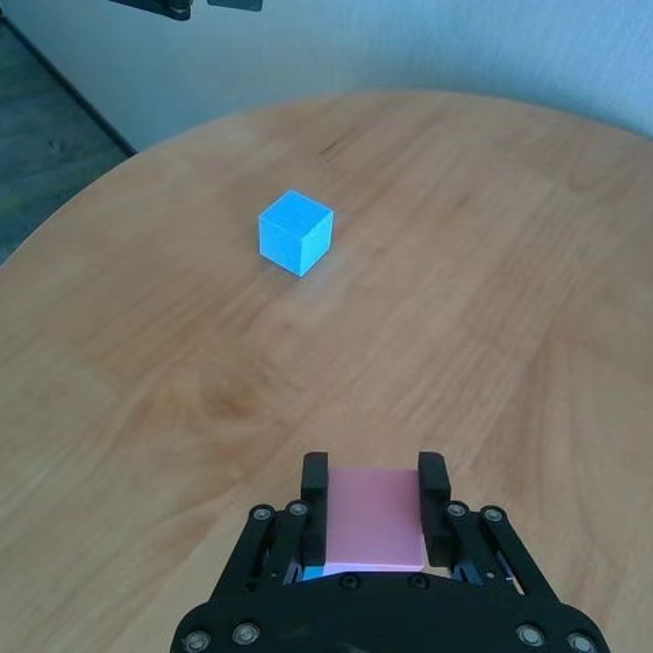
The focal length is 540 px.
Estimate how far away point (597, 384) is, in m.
0.29
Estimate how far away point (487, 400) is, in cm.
27.4
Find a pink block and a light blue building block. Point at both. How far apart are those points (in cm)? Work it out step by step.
Pink block: at (374, 524), depth ≈ 15.5 cm
Light blue building block: at (297, 223), depth ≈ 29.5 cm
Difference across the image ≈ 11.9 cm
Depth difference = 29.5 - 15.5 = 14.0 cm
Straight-line distance = √(difference across the image² + depth difference²) = √(11.9² + 14.0²) = 18.4 cm
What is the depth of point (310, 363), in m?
0.28
